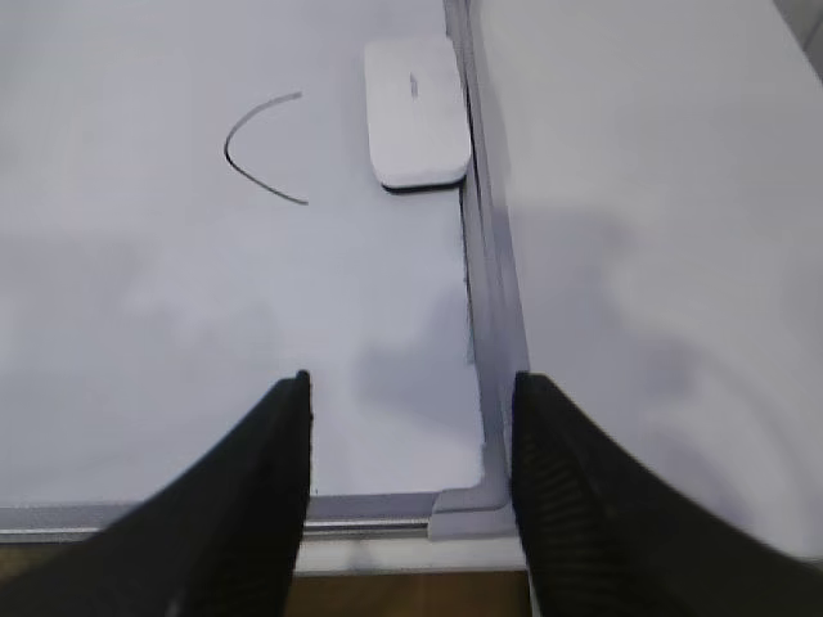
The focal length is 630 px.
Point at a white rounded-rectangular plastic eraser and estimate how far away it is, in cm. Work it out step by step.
Location: (416, 106)
Opposite edges: (368, 116), (464, 108)
Size in the image = √((464 - 368)² + (116 - 108)²) = 96 px
Real size ≈ 6.0 cm
Depth = focal length · real size / size in the image = 630 · 6.0 / 96 = 39.4 cm
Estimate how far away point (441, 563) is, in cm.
29.2
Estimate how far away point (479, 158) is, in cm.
41.9
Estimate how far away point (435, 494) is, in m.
0.297
